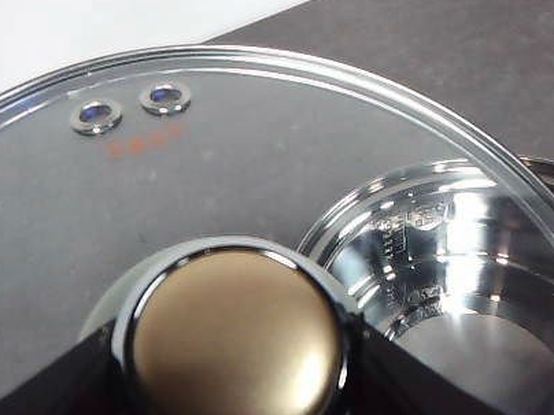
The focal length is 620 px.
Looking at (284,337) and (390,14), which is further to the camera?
(390,14)

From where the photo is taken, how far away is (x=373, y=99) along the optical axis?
201 mm

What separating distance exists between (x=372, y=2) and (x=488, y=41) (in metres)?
0.173

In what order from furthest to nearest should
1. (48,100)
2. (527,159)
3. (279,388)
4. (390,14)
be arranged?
(390,14)
(527,159)
(48,100)
(279,388)

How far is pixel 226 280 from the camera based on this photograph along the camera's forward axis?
0.111 meters

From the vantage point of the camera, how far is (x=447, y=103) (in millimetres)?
681

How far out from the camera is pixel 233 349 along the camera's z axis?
0.342ft

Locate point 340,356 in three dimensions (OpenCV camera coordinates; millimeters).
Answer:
(11, 26, 109)

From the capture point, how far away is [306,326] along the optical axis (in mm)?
107

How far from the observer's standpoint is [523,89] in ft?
2.203

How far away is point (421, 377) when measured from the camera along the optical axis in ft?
0.333

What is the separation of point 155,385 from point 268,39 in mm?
763

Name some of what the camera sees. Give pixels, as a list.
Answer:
- lid (33, 211)

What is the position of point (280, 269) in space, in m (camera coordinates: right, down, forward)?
(0.001, 0.011, 0.113)

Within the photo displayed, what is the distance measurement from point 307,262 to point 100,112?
11.2 centimetres

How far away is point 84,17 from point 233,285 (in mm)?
715

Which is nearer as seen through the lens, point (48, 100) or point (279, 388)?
point (279, 388)

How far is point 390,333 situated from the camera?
0.282 m
